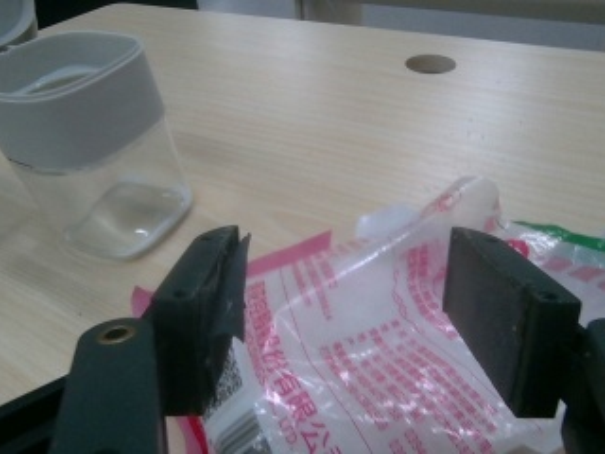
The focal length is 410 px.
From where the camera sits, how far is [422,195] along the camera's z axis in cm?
26.7

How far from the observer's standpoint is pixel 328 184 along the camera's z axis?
28.4 centimetres

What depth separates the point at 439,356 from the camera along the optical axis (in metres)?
0.137

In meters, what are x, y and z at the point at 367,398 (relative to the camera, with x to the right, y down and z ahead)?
(0.019, 0.051, 0.122)

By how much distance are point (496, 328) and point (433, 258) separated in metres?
0.089

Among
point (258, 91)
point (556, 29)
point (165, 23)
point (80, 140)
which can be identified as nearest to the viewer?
point (80, 140)

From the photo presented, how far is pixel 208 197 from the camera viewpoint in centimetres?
28.3

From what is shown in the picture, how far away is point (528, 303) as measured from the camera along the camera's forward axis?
6.8 cm

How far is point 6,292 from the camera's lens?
235mm

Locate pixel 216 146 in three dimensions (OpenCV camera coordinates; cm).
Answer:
(-6.9, -6.4, 33.0)

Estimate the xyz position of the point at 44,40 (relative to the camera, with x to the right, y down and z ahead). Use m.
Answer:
(-0.139, -0.101, 0.222)

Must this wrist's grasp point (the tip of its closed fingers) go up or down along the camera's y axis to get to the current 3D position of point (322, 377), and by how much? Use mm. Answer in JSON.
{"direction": "down", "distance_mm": 40}

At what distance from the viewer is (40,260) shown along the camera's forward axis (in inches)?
9.89

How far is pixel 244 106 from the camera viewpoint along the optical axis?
0.378 meters

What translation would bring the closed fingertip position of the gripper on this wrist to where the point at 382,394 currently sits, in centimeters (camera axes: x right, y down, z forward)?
(1.4, 4.4, 1.1)

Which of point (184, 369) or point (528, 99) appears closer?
point (184, 369)

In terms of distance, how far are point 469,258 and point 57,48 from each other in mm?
243

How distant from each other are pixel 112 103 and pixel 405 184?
18.2cm

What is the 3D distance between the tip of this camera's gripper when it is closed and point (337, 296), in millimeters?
39

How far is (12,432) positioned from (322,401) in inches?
3.13

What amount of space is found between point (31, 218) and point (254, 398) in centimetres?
24.0

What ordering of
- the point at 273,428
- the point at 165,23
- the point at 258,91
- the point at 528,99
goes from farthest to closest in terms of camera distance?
the point at 165,23 → the point at 258,91 → the point at 528,99 → the point at 273,428

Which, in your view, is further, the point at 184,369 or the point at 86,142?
the point at 86,142

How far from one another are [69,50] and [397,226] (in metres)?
0.204

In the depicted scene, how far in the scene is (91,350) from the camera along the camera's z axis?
0.206 ft

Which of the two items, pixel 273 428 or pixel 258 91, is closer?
pixel 273 428

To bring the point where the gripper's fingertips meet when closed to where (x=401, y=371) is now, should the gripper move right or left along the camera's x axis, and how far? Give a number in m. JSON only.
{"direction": "right", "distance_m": 0.022}
